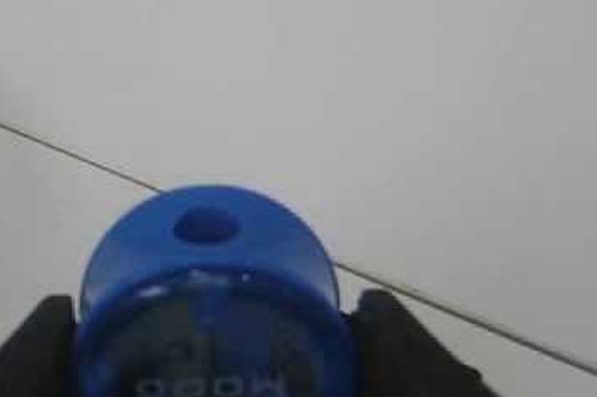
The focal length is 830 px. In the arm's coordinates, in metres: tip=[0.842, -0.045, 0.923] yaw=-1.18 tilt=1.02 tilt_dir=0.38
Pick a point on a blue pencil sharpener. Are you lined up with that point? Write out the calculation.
Blue pencil sharpener: pixel (212, 356)
Going straight down, the gripper lands at: (210, 316)
Offset right in the picture: about 0.000 m
Offset up in the picture: about -0.011 m
Picture right, in the arm's axes = (cos(yaw), sin(yaw)) = (cos(-1.18), sin(-1.18)) = (0.381, -0.925)
Picture up, in the arm's axes = (-sin(yaw), cos(yaw)) = (0.925, 0.381)
Move = offset right * picture right + offset up * picture up = 0.000 * (0.381, -0.925) + (-0.011) * (0.925, 0.381) = (-0.010, -0.004) m
Goal = tip + move = (0.842, -0.045) + (-0.010, -0.004) = (0.832, -0.049) m
Length of the move = sqrt((-0.010)^2 + (-0.004)^2) = 0.011 m
Lined up (within 0.02 m)? 0.011 < 0.02, so yes
